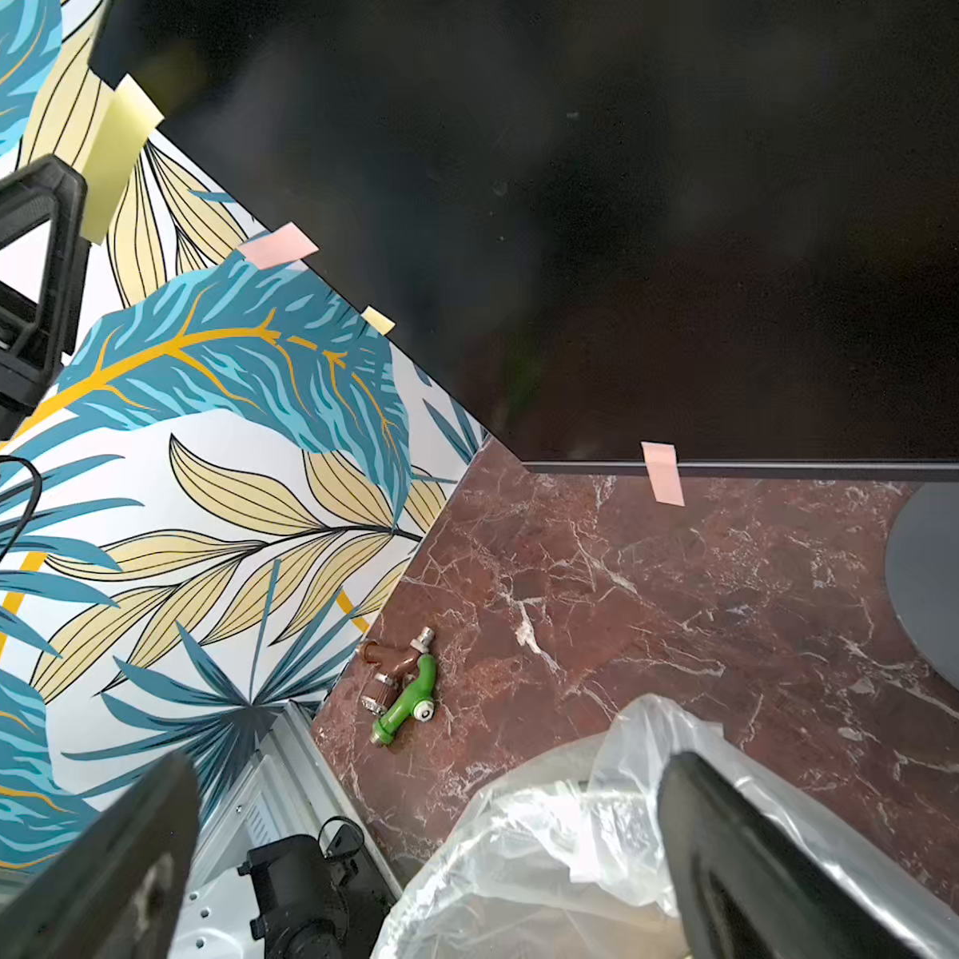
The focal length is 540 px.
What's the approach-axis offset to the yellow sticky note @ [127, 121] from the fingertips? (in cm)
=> 23.1 centimetres
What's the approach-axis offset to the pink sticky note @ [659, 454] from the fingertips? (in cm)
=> 25.2 centimetres
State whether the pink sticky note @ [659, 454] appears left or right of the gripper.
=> right
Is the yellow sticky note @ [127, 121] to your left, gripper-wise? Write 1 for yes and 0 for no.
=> 1
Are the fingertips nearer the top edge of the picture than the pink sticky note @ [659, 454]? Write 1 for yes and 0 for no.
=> 0
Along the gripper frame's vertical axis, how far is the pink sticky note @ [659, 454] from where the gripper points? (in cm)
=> down 5.7 centimetres
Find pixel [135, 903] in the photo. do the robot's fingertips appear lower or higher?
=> higher
